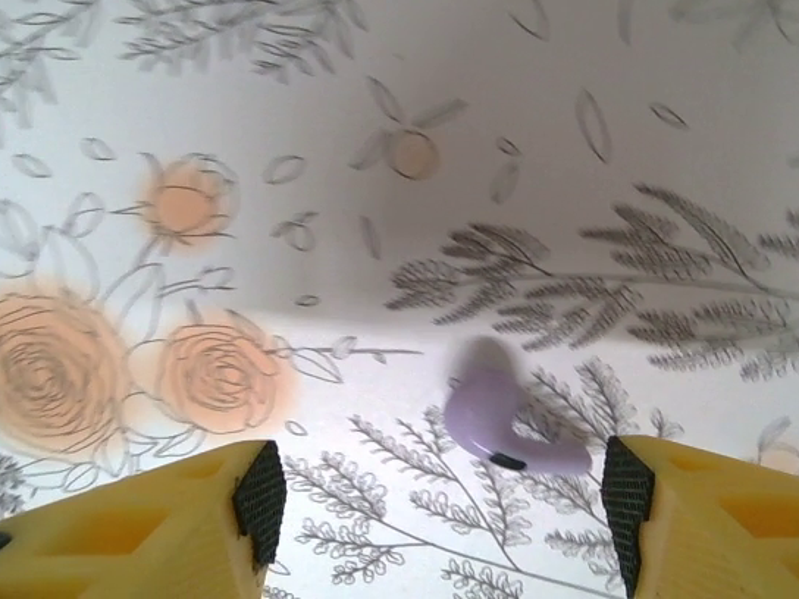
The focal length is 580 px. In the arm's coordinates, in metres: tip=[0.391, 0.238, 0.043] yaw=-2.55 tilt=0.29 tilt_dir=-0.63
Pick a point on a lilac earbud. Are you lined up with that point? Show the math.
Lilac earbud: pixel (483, 404)
Going straight down, the gripper lands at: (456, 394)
Gap right in the picture ≈ 0.006 m
Gap up in the picture ≈ -0.002 m
Picture right, in the arm's axes = (cos(yaw), sin(yaw)) = (cos(-2.55), sin(-2.55)) = (-0.830, -0.558)
Picture up, in the arm's axes = (-sin(yaw), cos(yaw)) = (0.558, -0.830)
Move = gap right × picture right + gap up × picture up = 0.006 × (-0.830, -0.558) + (-0.002) × (0.558, -0.830) = (-0.006, -0.002) m
Goal = tip + move = (0.391, 0.238) + (-0.006, -0.002) = (0.385, 0.236) m
Distance to move = √((-0.006)² + (-0.002)²) = 0.006 m
Lined up (within 0.02 m)? 0.006 < 0.02, so yes
